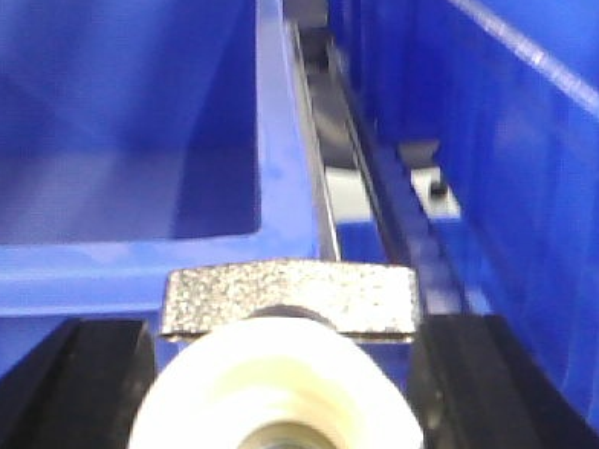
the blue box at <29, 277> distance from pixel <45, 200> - 41.4cm
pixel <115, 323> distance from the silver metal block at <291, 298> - 2.4cm
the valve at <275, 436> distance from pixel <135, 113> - 60.2cm
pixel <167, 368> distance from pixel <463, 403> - 3.6cm
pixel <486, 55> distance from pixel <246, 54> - 23.0cm
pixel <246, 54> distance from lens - 64.8cm
